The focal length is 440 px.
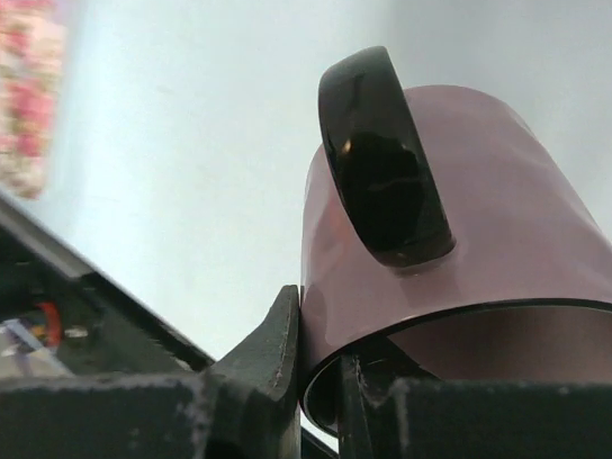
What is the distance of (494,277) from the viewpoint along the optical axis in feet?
0.29

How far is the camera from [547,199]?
0.349 feet

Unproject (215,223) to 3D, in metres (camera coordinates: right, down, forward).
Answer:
(-0.073, -0.005, 0.362)

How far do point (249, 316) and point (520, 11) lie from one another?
283 millimetres

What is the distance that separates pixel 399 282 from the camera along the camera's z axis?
0.313ft

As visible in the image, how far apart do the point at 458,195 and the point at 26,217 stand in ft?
1.68

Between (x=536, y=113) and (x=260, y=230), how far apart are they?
204 millimetres

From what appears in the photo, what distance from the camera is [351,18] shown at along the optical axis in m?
0.28

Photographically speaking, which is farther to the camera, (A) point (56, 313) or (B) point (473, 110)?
(A) point (56, 313)

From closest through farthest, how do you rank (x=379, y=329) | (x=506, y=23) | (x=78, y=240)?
1. (x=379, y=329)
2. (x=506, y=23)
3. (x=78, y=240)

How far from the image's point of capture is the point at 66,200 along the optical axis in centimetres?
43.8

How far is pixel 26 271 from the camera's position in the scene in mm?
465

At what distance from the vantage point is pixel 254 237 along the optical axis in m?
0.35

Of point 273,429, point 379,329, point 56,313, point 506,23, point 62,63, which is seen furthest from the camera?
point 56,313

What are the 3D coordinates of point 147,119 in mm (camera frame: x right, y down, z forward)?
(-130, -90, 371)

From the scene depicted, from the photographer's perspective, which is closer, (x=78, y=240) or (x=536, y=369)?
(x=536, y=369)

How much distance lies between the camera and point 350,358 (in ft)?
0.29

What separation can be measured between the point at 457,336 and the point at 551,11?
191 mm

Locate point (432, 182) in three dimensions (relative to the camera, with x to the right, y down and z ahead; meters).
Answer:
(0.025, -0.009, 0.087)

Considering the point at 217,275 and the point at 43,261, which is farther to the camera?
the point at 43,261

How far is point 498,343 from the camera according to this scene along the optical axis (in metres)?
0.14

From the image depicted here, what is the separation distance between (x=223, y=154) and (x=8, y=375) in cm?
43.3

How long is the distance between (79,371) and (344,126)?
50.5cm
